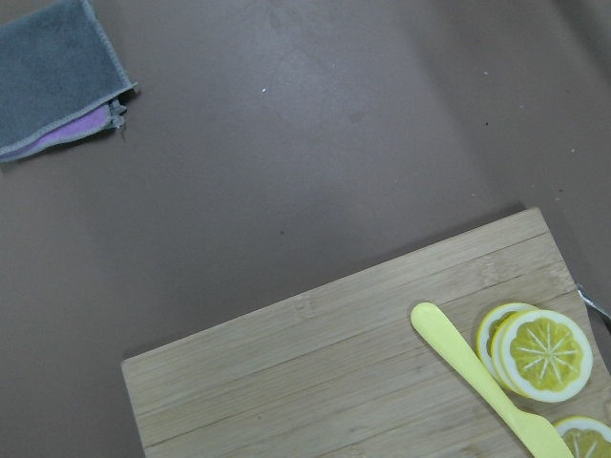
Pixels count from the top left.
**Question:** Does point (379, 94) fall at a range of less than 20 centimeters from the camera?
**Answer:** no

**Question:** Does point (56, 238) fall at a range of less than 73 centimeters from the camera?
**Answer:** yes

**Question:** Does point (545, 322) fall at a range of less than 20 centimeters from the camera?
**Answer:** no

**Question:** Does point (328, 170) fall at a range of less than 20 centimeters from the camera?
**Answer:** no

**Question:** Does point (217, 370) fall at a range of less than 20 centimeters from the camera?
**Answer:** no

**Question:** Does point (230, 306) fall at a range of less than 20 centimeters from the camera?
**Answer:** no

